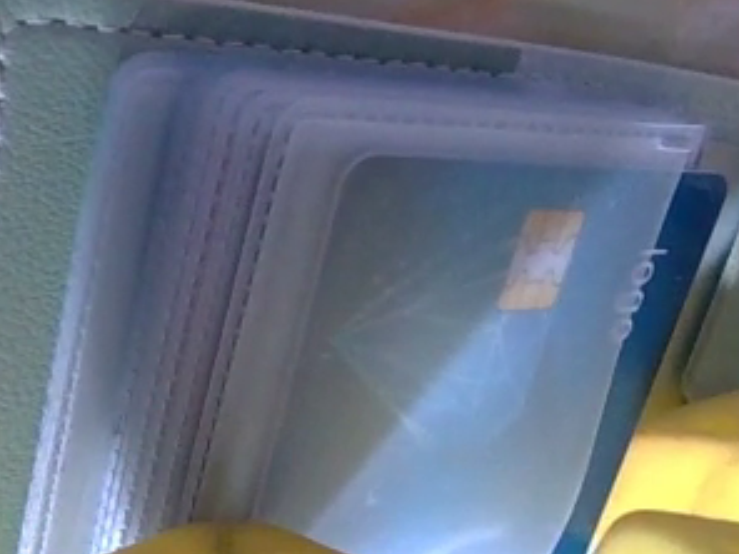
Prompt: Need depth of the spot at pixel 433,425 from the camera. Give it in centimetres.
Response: 10.4 centimetres

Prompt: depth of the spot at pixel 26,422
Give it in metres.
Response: 0.088 metres

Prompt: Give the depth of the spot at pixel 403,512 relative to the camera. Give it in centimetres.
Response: 10.8 centimetres

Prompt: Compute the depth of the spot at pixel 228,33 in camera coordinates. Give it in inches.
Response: 3.4 inches

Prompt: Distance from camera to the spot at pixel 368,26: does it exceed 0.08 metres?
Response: yep

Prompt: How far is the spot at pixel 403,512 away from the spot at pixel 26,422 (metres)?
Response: 0.041 metres

